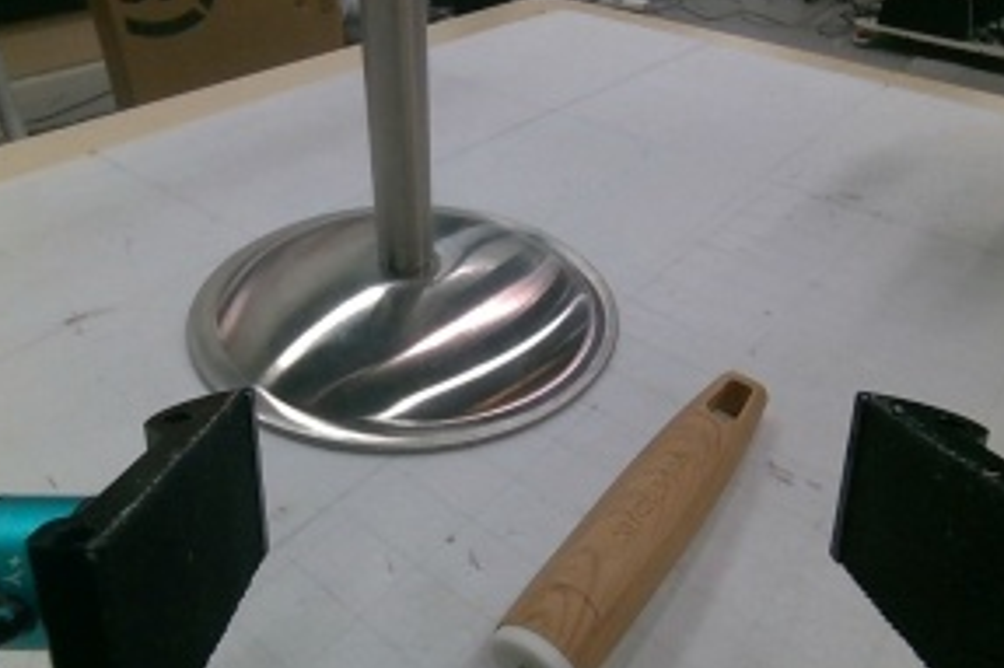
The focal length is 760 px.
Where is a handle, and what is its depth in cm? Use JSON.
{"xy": [592, 589], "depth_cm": 16.0}
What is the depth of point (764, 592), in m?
0.18
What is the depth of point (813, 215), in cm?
34.2
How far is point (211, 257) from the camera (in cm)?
29.7
